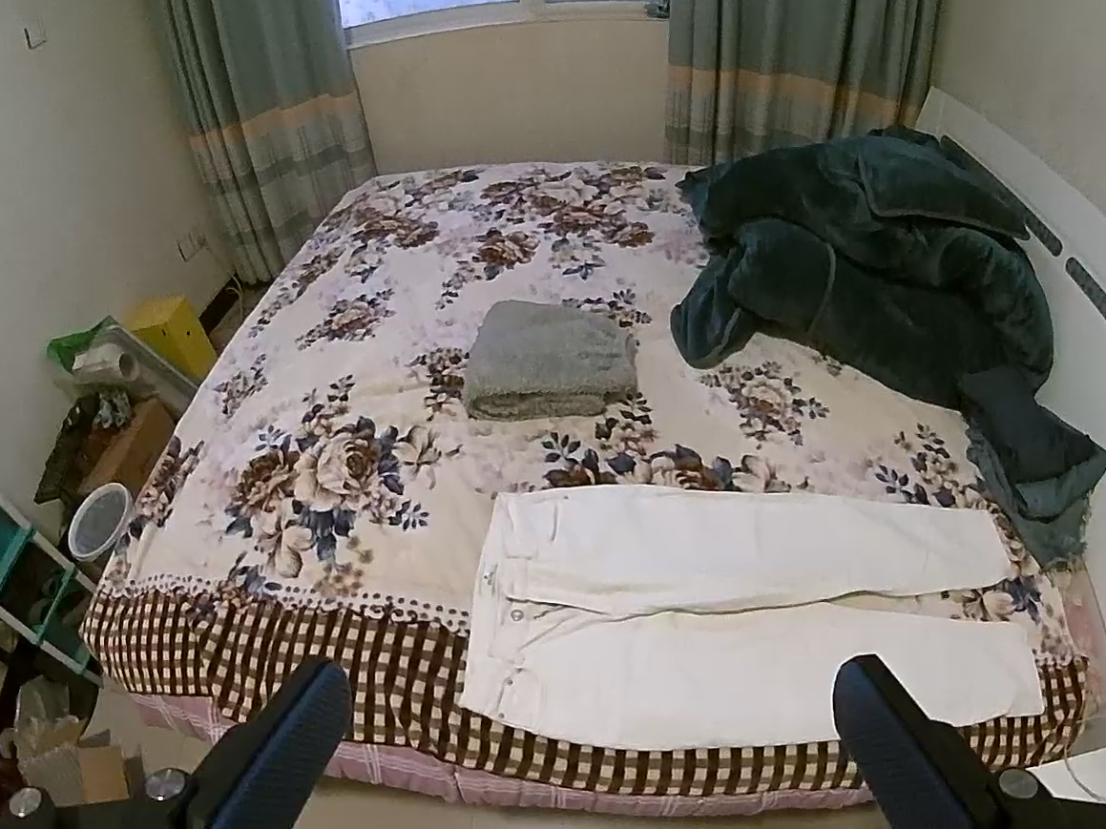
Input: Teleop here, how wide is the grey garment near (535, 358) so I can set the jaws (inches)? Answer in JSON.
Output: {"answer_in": 11}
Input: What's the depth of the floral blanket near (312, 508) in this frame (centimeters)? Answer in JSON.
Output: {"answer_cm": 90}
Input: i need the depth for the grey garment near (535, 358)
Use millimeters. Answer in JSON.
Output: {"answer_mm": 992}
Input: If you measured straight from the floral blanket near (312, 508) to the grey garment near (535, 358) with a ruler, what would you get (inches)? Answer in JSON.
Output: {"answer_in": 18}
